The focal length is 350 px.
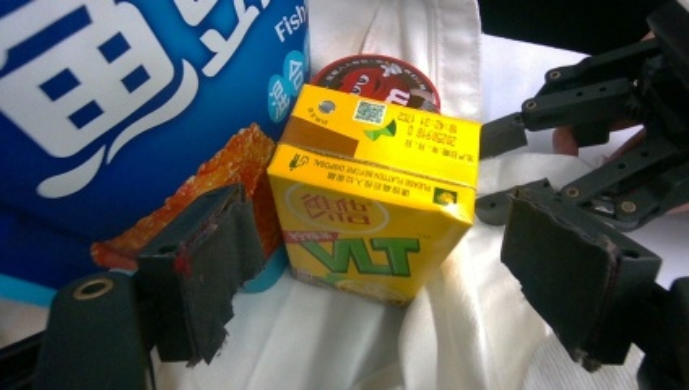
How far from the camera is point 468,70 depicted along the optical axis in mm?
208

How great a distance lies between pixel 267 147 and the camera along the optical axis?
0.132 metres

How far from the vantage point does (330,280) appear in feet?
0.575

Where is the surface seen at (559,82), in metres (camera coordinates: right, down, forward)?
(0.123, -0.065, 0.199)

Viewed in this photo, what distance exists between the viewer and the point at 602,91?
7.21 inches

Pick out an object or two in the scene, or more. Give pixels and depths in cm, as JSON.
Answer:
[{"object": "yellow cardboard drink carton", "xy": [377, 215], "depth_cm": 11.2}]

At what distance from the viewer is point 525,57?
0.988ft

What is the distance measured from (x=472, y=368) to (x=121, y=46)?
154 mm

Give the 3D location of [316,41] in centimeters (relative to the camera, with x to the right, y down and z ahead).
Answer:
(-1.7, -9.0, 20.6)

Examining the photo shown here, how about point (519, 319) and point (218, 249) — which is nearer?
point (218, 249)

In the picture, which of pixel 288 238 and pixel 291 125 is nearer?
pixel 291 125

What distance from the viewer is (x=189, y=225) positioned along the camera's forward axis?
0.074 meters

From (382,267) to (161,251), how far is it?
96mm

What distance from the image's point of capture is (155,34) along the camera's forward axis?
0.262 ft

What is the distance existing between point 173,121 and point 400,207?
6.6 centimetres

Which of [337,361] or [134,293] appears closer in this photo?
[134,293]

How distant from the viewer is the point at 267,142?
0.130m

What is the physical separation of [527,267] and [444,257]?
38mm
